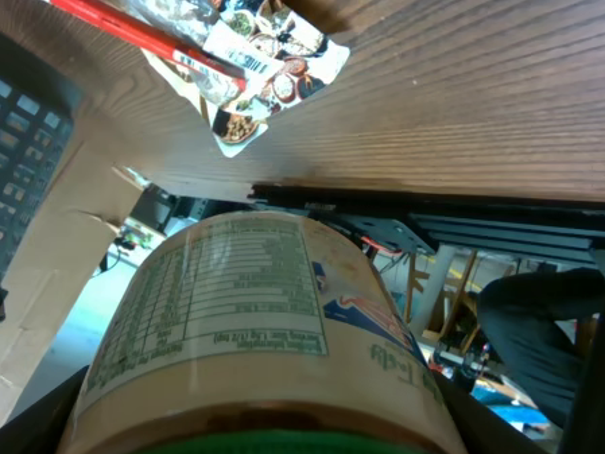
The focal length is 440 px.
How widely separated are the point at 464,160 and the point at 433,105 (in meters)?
0.057

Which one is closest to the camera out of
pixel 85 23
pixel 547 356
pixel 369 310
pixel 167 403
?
pixel 167 403

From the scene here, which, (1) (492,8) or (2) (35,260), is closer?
(1) (492,8)

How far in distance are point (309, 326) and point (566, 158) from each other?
22.9 cm

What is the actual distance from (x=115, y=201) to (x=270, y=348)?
90.0 cm

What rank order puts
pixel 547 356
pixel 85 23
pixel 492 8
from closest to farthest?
pixel 492 8, pixel 85 23, pixel 547 356

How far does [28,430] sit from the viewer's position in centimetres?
6.2

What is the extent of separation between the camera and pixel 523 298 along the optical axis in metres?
1.028

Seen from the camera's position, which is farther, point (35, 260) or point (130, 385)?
point (35, 260)

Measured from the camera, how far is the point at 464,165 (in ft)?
0.970

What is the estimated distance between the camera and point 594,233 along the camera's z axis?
0.893 feet

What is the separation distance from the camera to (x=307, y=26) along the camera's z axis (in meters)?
0.209

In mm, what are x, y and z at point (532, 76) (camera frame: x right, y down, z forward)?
(102, -67, 201)

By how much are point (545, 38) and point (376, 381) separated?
0.564 feet

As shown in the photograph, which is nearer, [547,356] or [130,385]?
[130,385]

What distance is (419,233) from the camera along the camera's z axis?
39.1cm

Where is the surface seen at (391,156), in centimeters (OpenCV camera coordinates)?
(6.5, -5.2, 32.8)

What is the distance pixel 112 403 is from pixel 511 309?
1.109 metres

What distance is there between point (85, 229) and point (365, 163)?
68.3 cm

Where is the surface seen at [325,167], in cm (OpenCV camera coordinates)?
(2.0, -5.4, 40.1)

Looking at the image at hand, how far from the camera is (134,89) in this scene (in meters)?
0.427

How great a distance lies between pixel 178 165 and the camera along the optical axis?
63.0 cm

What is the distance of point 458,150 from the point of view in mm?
283
